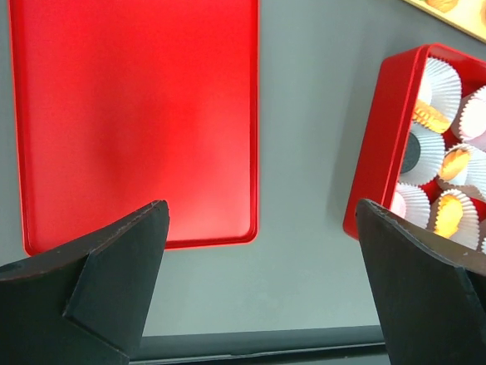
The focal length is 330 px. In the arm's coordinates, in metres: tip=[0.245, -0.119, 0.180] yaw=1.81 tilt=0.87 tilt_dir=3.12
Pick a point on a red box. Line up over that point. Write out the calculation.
Red box: at (380, 163)
Going straight down, the gripper lands at: (212, 178)
Offset right in the picture ≈ 0.156 m
Offset up in the picture ≈ 0.014 m
Picture right, in the arm's axes = (cos(yaw), sin(yaw)) = (cos(1.81), sin(1.81)) = (-0.237, 0.972)
Picture up, in the arm's axes = (-sin(yaw), cos(yaw)) = (-0.972, -0.237)
Move = offset right × picture right + offset up × picture up = 0.156 × (-0.237, 0.972) + 0.014 × (-0.972, -0.237) = (-0.051, 0.148) m
Goal = tip + move = (0.245, -0.119) + (-0.051, 0.148) = (0.194, 0.029) m
Length of the move = √((-0.051)² + 0.148²) = 0.157 m
Lined up to begin with (within 0.02 m)? 0.157 ≥ 0.02, so no
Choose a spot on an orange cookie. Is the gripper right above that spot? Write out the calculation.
Orange cookie: at (425, 115)
Going straight down, the gripper lands at: (212, 178)
Offset right in the picture ≈ 0.203 m
Offset up in the picture ≈ 0.062 m
Picture right, in the arm's axes = (cos(yaw), sin(yaw)) = (cos(1.81), sin(1.81)) = (-0.237, 0.972)
Picture up, in the arm's axes = (-sin(yaw), cos(yaw)) = (-0.972, -0.237)
Move = offset right × picture right + offset up × picture up = 0.203 × (-0.237, 0.972) + 0.062 × (-0.972, -0.237) = (-0.108, 0.183) m
Goal = tip + move = (0.245, -0.119) + (-0.108, 0.183) = (0.137, 0.064) m
Length of the move = √((-0.108)² + 0.183²) = 0.212 m
Lined up (within 0.02 m)? 0.212 ≥ 0.02, so no
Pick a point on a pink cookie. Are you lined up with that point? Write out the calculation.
Pink cookie: at (475, 113)
Going straight down, the gripper lands at: (212, 178)
Offset right in the picture ≈ 0.299 m
Offset up in the picture ≈ 0.070 m
Picture right, in the arm's axes = (cos(yaw), sin(yaw)) = (cos(1.81), sin(1.81)) = (-0.237, 0.972)
Picture up, in the arm's axes = (-sin(yaw), cos(yaw)) = (-0.972, -0.237)
Move = offset right × picture right + offset up × picture up = 0.299 × (-0.237, 0.972) + 0.070 × (-0.972, -0.237) = (-0.139, 0.274) m
Goal = tip + move = (0.245, -0.119) + (-0.139, 0.274) = (0.106, 0.155) m
Length of the move = √((-0.139)² + 0.274²) = 0.307 m
Lined up (within 0.02 m)? 0.307 ≥ 0.02, so no
